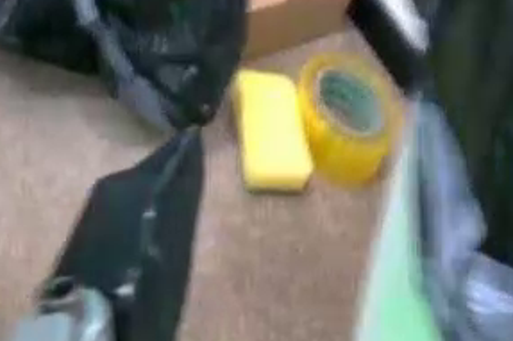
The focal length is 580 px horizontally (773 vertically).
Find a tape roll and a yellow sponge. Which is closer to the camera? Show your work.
Tape roll: pixel (344, 97), depth ≈ 68.7 cm
Yellow sponge: pixel (272, 141), depth ≈ 60.4 cm
Comparison: 60.4 < 68.7
Answer: yellow sponge
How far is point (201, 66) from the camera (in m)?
0.55
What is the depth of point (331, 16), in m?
0.77
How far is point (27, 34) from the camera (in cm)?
53.7
